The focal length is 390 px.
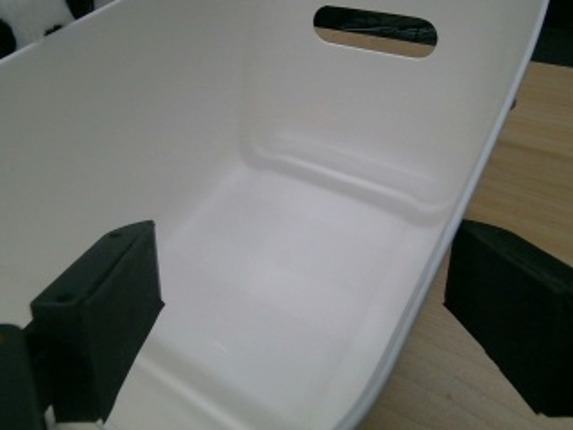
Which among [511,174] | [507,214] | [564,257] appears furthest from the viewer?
[511,174]

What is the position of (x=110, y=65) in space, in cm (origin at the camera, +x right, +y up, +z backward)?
(-10.0, 8.4, -21.5)

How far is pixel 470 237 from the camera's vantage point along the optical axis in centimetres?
8.5

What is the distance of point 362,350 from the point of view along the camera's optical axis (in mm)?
218

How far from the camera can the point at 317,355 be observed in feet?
0.711

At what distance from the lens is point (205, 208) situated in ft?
0.944

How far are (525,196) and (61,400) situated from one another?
30.9 centimetres

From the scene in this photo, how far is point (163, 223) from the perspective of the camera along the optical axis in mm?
270

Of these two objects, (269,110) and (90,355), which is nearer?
(90,355)

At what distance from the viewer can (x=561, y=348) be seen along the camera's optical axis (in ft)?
0.209

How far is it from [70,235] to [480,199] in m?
0.274

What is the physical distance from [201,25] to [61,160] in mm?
128

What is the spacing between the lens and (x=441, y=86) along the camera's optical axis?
0.262 meters

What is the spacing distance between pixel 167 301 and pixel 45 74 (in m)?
0.142

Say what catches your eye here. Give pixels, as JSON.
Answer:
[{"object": "slotted handle", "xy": [375, 31]}]

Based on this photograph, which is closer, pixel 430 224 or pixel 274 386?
pixel 274 386

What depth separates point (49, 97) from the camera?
0.193 metres

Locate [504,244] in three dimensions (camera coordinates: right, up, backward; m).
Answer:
(0.043, -0.006, -0.079)
